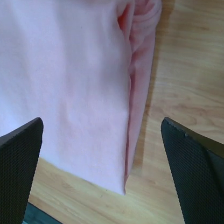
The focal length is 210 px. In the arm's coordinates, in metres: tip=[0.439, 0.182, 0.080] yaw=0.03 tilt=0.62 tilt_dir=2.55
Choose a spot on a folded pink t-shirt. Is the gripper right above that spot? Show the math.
Folded pink t-shirt: at (53, 57)
Spot straight below the gripper: (121, 103)
Gap right in the picture ≈ -0.067 m
Gap up in the picture ≈ 0.028 m
Picture right, in the arm's axes = (cos(yaw), sin(yaw)) = (cos(0.03), sin(0.03)) = (1.000, 0.030)
Picture up, in the arm's axes = (-sin(yaw), cos(yaw)) = (-0.030, 1.000)
Move = gap right × picture right + gap up × picture up = -0.067 × (1.000, 0.030) + 0.028 × (-0.030, 1.000) = (-0.068, 0.026) m
Target = tip + move = (0.439, 0.182) + (-0.068, 0.026) = (0.371, 0.208) m
Distance to move = √((-0.068)² + 0.026²) = 0.073 m
Lined up (within 0.02 m)? 0.073 ≥ 0.02, so no
